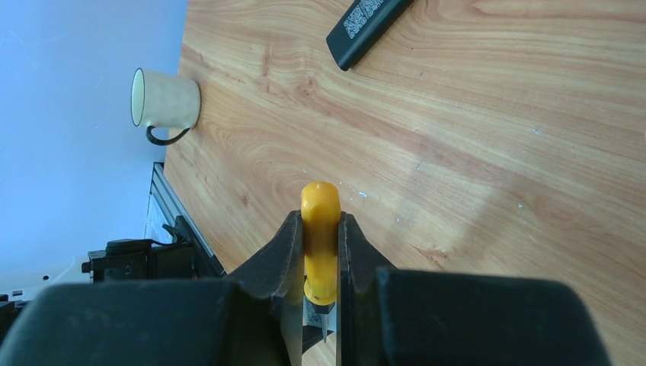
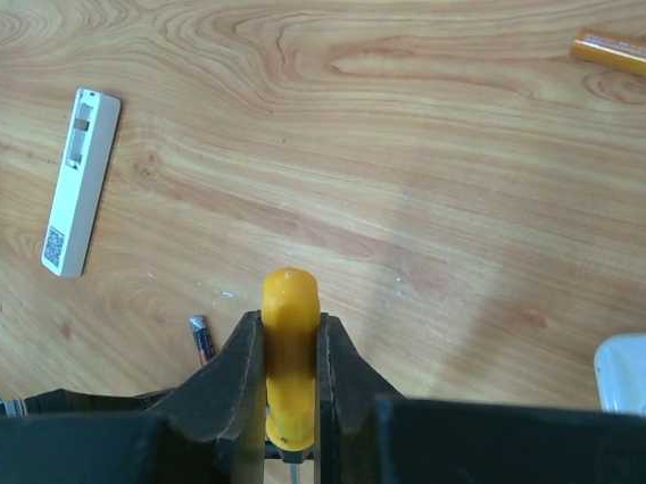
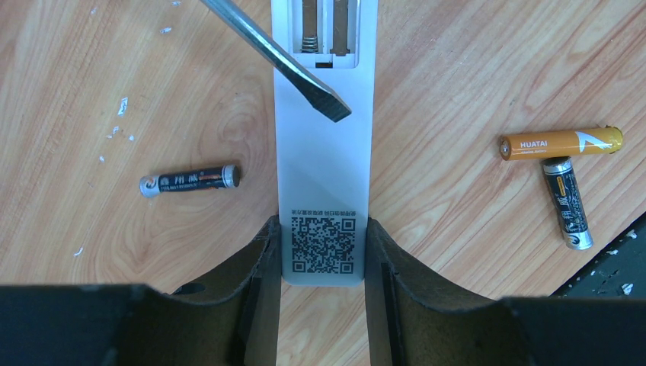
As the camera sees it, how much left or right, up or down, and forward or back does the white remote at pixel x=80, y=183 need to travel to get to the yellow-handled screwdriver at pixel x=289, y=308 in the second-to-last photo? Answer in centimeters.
Right by 16.2cm; down by 7.7cm; back by 25.5cm.
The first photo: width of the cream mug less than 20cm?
Yes.
